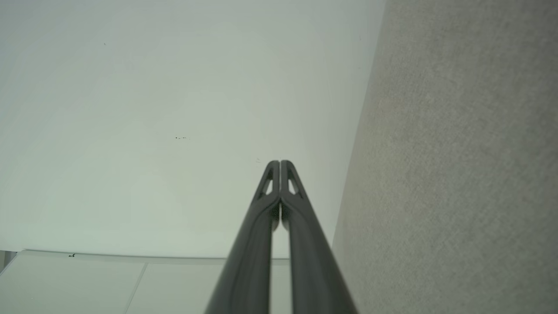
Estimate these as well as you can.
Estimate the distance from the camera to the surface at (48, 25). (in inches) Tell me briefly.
Looks like 16.3 inches.
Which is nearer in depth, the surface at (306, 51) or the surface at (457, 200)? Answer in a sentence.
The nearer one is the surface at (457, 200).
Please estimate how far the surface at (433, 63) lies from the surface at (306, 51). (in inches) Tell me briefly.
Close to 11.9 inches.
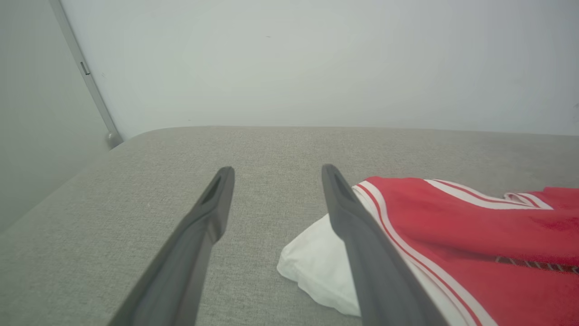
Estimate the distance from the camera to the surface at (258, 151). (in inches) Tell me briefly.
Looks like 14.6 inches.
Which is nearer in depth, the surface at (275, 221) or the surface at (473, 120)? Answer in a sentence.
The nearer one is the surface at (275, 221).
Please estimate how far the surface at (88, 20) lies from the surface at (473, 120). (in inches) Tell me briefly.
Close to 43.4 inches.
